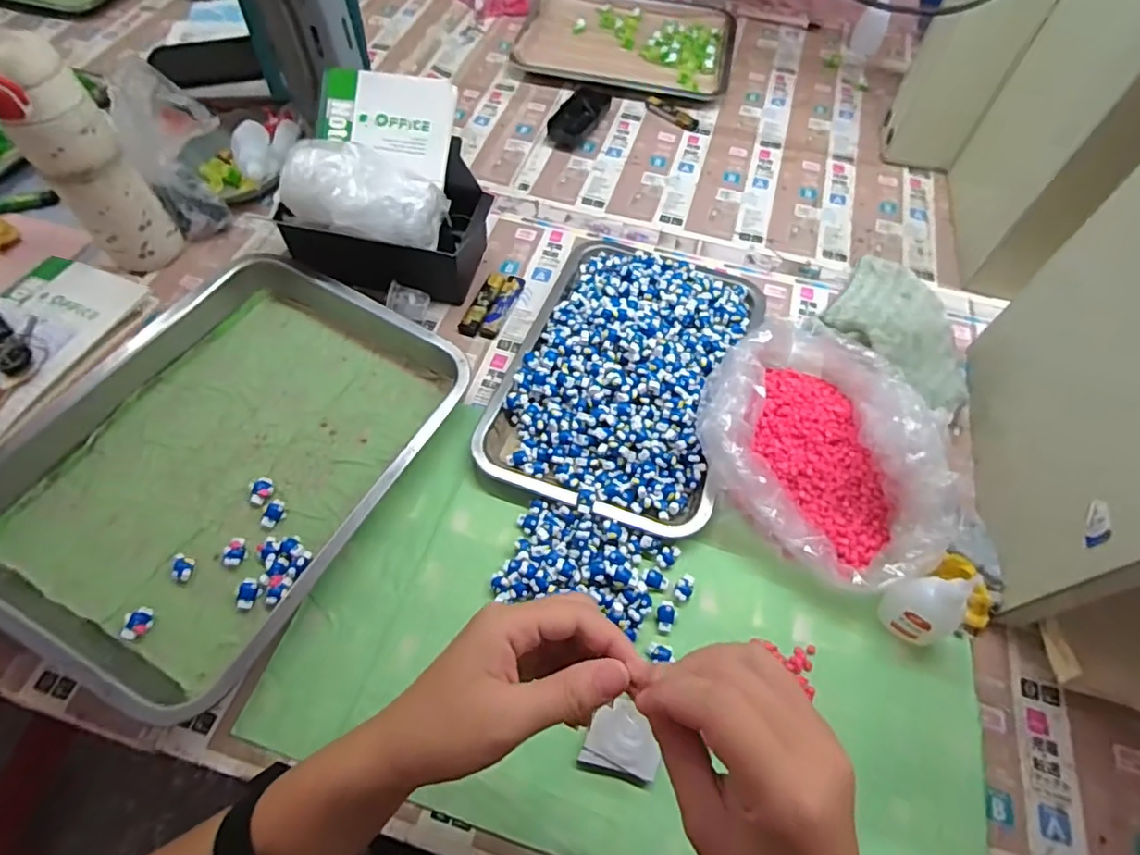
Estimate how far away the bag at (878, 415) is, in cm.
47.9
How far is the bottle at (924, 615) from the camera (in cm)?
41.0
